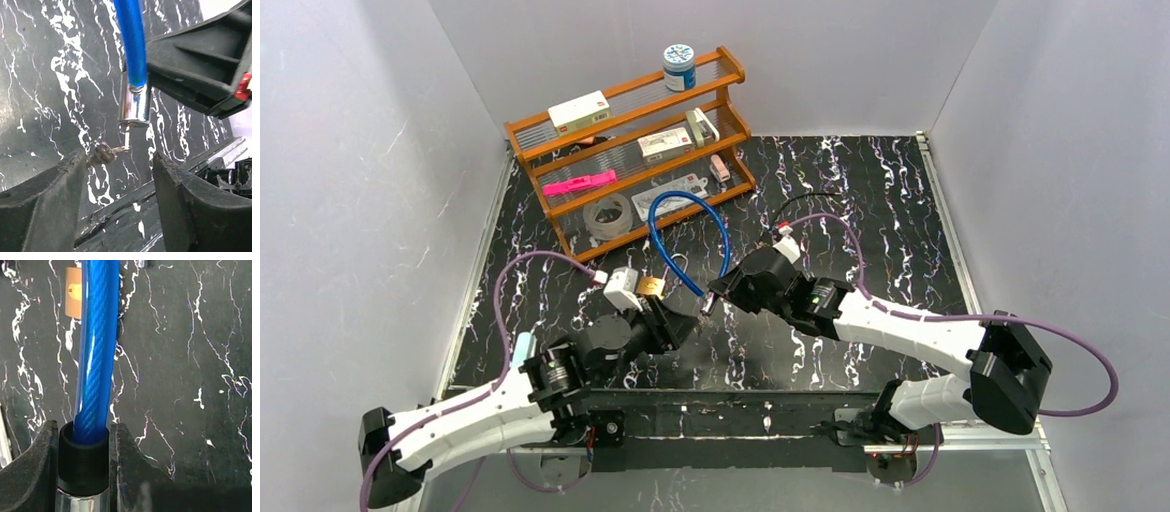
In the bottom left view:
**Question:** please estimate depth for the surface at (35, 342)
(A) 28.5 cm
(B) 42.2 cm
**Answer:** B

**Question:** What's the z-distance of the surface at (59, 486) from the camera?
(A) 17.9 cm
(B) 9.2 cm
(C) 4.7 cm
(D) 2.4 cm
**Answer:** B

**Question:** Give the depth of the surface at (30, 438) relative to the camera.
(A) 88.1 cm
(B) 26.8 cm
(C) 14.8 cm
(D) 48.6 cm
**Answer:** D

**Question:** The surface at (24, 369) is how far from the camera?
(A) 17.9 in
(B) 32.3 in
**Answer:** A

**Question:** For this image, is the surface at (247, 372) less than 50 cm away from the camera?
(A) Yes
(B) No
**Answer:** A

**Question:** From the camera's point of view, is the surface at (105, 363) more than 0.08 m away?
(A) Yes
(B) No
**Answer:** A

